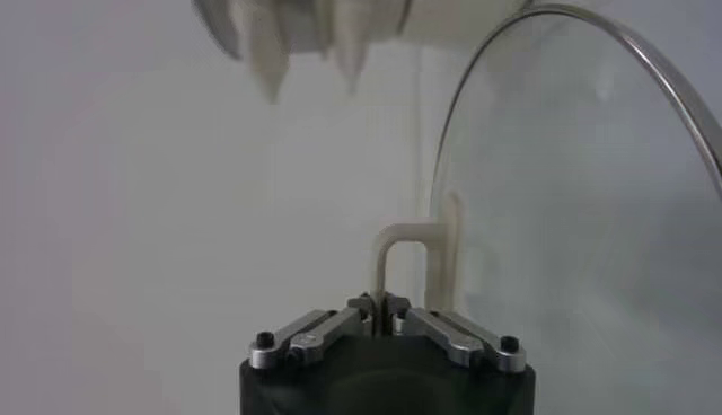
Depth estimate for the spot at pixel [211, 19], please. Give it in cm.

22.6 cm, roughly.

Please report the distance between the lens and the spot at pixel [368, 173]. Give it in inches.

23.7 in.

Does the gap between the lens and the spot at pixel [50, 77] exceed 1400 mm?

No

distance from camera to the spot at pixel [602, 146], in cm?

Close to 23.5 cm.

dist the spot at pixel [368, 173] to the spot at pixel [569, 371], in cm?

Looks like 41.3 cm.

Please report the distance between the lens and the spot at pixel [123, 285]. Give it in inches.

Approximately 24.0 in.

